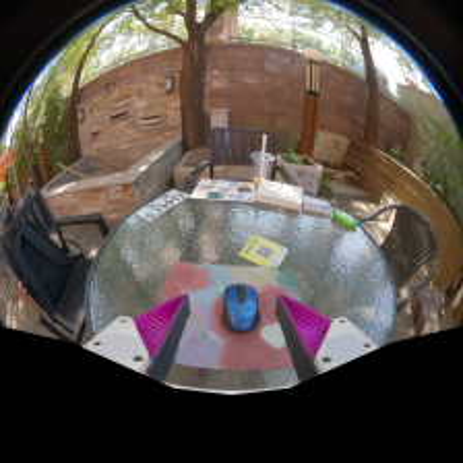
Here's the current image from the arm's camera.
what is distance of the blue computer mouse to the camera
0.250 m
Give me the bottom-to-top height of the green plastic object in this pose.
0.024 m
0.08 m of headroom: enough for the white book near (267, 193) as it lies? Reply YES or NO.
YES
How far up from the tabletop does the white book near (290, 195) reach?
0.031 m
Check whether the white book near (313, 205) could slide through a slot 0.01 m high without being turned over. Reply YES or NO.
NO
